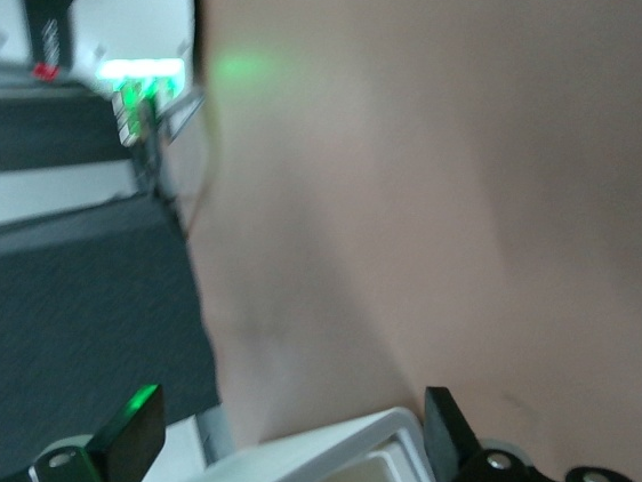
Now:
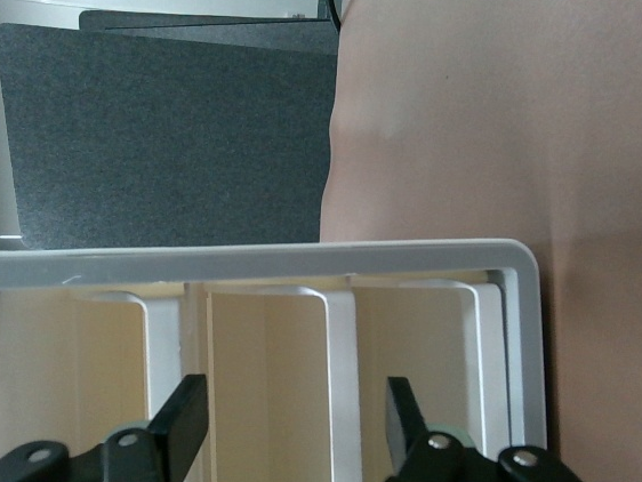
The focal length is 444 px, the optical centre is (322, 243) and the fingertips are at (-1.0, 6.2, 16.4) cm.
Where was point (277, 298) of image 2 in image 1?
out of view
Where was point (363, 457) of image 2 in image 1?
out of view
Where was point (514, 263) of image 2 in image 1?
[402, 423]
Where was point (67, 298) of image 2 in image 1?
out of view
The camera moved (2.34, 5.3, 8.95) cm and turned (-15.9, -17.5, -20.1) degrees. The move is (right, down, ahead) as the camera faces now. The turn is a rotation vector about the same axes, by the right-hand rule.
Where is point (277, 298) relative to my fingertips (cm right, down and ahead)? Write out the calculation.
Match in image 1: out of view, so can't triangulate
Depth ≈ 24.3 cm
Right of the camera = (x - centre x) × depth / focal length = (277 - 322) × 24.3 / 444 = -2.5 cm
Down from the camera = (y - centre y) × depth / focal length = (298 - 243) × 24.3 / 444 = 3.0 cm
From the fingertips = (right, down, depth) - fingertips = (-2.5, 3.0, 24.3) - (-1.0, 6.2, 16.4) = (-1.5, -3.2, 7.9) cm
Would the fingertips close on that exact spot? no
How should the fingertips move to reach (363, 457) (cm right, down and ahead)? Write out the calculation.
Match in image 1: out of view, so can't triangulate
Depth ≈ 19.7 cm
Right of the camera = (x - centre x) × depth / focal length = (363 - 322) × 19.7 / 444 = 1.8 cm
Down from the camera = (y - centre y) × depth / focal length = (457 - 243) × 19.7 / 444 = 9.5 cm
From the fingertips = (right, down, depth) - fingertips = (1.8, 9.5, 19.7) - (-1.0, 6.2, 16.4) = (2.8, 3.3, 3.3) cm
Would the fingertips close on that exact spot? no
